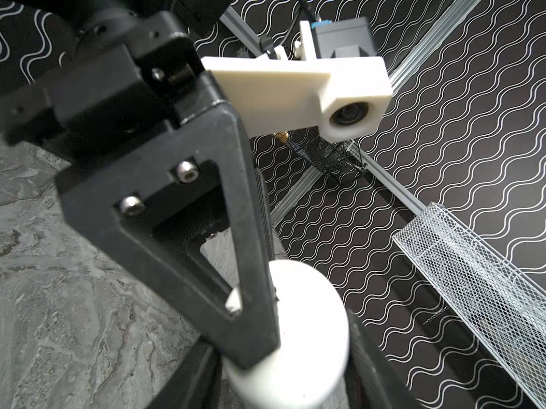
closest to lens, the spot at pixel (360, 356) or the spot at pixel (284, 104) ... the spot at pixel (360, 356)
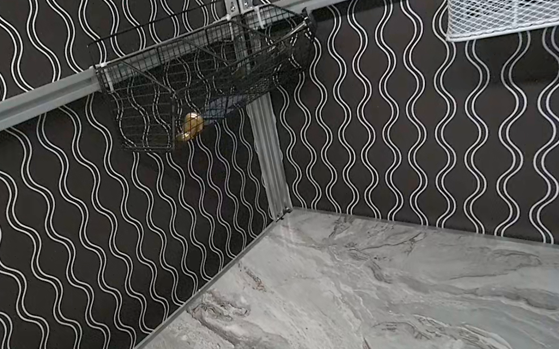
closest to lens, the spot at pixel (472, 99) or the spot at pixel (332, 102) ... the spot at pixel (472, 99)
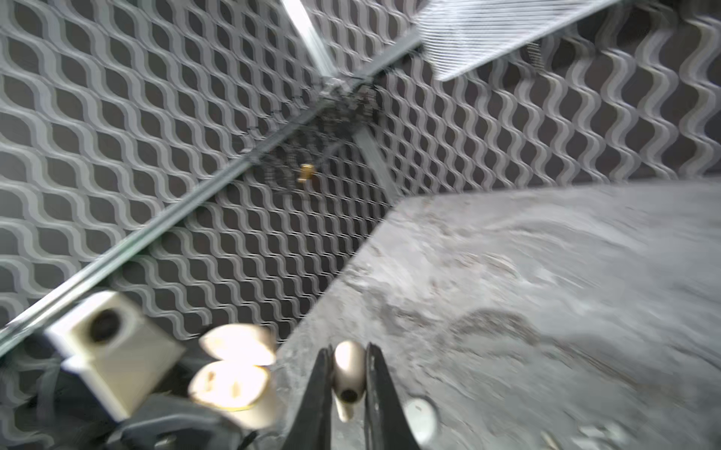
closest to lens, the spot at pixel (302, 150) or the spot at pixel (374, 363) ... the spot at pixel (374, 363)
